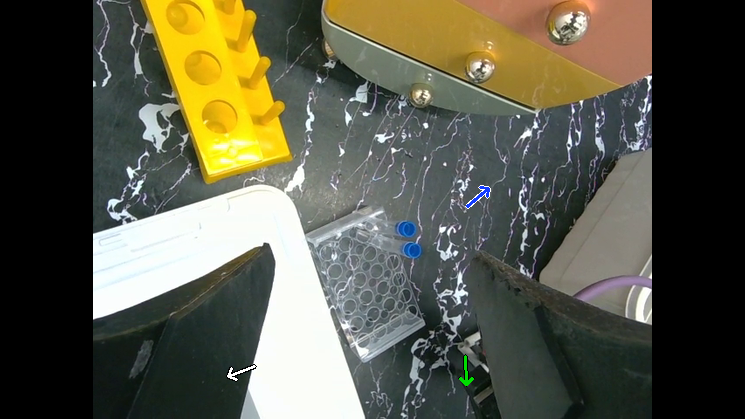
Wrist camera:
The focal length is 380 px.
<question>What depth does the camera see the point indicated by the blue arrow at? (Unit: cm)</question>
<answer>45.5 cm</answer>
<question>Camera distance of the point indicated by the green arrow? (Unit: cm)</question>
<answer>33.8 cm</answer>
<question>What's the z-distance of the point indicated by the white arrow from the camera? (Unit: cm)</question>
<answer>10.7 cm</answer>
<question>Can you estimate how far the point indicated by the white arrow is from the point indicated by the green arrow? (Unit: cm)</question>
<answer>28.5 cm</answer>
